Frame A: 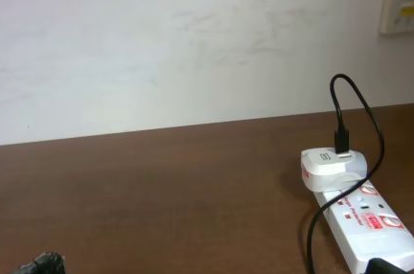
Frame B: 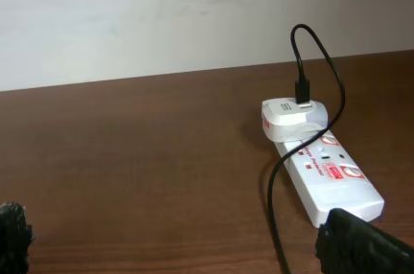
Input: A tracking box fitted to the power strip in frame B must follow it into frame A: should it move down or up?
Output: down
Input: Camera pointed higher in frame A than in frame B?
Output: yes
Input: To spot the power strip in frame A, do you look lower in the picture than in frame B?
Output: yes
